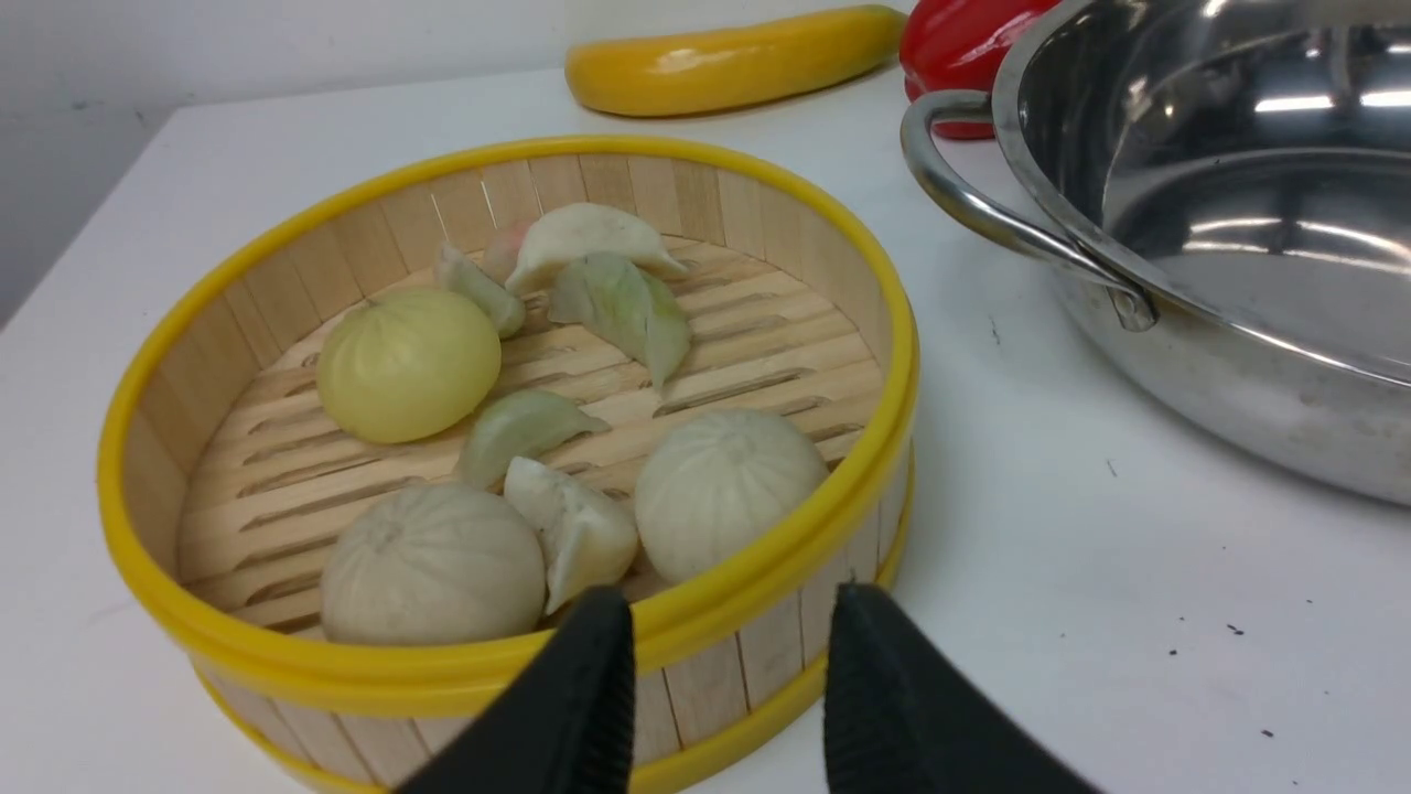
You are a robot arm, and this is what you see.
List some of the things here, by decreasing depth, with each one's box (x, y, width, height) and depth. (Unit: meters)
- yellow banana: [564, 4, 343, 113], 0.477 m
- red bell pepper: [900, 0, 162, 139], 0.430 m
- stainless steel pot: [902, 0, 509, 505], 0.396 m
- pale green vegetable piece: [434, 243, 92, 97], 0.346 m
- white dumpling: [505, 203, 183, 93], 0.336 m
- pale green vegetable piece: [548, 253, 143, 137], 0.322 m
- bamboo steamer basket: [98, 137, 820, 657], 0.308 m
- pale green vegetable piece: [457, 389, 154, 100], 0.292 m
- yellow-green round bun: [316, 288, 186, 156], 0.286 m
- white dumpling: [504, 458, 134, 156], 0.244 m
- white dumpling: [634, 409, 194, 174], 0.239 m
- white dumpling: [321, 483, 225, 162], 0.229 m

